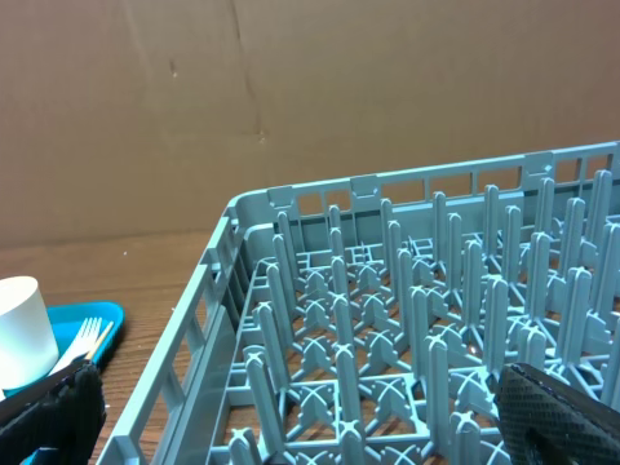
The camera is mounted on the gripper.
Query: Sideways, where's the white cup at (9, 342) compared to the fingertips?
Result: 249 mm to the left.
Query: Report the distance the white cup at (9, 342) lies ahead of the fingertips along the gripper's heading.
Result: Close to 209 mm.
